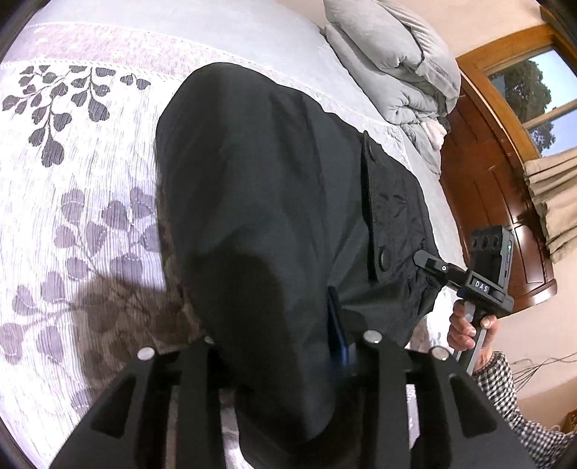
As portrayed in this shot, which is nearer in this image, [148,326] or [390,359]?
[390,359]

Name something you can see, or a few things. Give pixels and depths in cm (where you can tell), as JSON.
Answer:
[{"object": "folded grey duvet", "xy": [396, 68], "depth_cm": 65.3}, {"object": "wooden headboard", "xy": [490, 188]}]

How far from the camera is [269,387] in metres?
0.069

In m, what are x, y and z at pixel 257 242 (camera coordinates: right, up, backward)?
(-0.011, -0.003, -0.083)

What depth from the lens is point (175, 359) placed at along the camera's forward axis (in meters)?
0.071

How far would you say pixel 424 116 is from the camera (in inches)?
35.07

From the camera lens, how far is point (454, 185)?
1.095 meters

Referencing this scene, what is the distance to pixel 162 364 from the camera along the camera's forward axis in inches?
2.61

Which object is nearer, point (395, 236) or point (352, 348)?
point (352, 348)

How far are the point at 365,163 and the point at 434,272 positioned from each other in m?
0.154

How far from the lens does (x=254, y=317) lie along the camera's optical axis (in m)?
0.076

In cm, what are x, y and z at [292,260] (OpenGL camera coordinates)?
(0.2, -1.0, -8.8)

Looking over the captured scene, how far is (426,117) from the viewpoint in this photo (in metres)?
0.903

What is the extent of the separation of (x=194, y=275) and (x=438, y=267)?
240 millimetres

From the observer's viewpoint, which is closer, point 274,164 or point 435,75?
point 274,164

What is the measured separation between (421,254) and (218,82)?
0.791ft

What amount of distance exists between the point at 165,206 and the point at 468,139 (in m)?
1.564

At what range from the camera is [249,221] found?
8.6 cm
